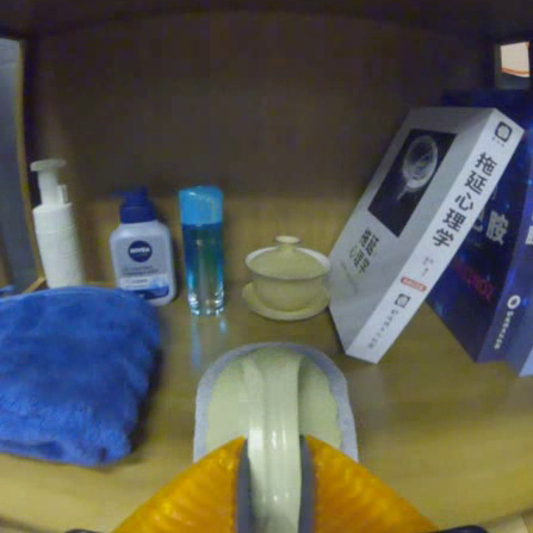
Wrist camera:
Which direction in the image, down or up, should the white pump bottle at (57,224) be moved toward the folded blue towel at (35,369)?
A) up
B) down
B
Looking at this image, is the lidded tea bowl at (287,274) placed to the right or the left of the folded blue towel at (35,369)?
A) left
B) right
B
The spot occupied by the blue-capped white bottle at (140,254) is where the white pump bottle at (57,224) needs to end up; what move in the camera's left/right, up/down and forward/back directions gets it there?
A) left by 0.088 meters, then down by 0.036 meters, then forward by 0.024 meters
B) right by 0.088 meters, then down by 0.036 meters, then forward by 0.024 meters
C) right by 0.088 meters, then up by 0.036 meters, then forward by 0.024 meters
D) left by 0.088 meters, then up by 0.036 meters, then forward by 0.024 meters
B
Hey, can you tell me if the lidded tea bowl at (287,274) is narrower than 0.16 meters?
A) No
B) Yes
B
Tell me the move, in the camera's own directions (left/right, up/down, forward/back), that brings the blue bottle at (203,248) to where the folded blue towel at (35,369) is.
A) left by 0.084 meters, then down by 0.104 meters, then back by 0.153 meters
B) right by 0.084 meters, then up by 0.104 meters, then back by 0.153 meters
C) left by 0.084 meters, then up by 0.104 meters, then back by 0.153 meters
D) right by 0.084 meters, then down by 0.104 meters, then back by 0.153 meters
A
